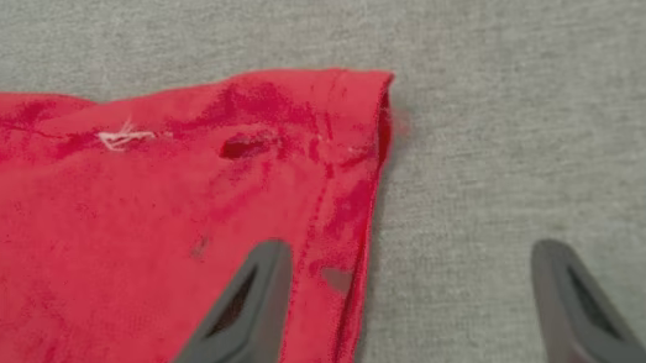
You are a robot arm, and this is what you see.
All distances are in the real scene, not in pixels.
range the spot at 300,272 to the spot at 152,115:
6.6cm
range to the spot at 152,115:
17.9cm
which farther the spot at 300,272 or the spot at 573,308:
The spot at 300,272
